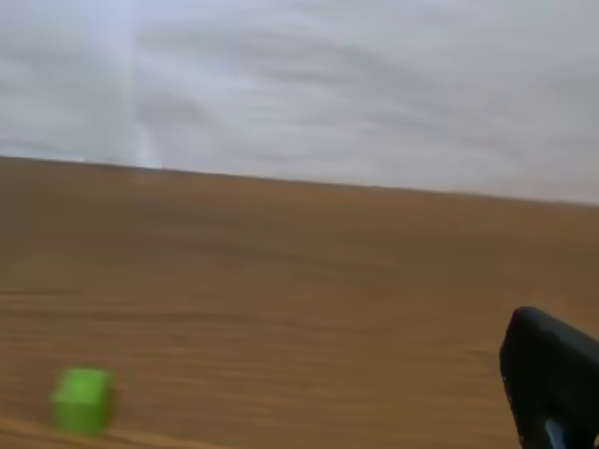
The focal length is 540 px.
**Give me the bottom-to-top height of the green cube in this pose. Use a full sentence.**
The green cube rises 2.4 centimeters from the tabletop.

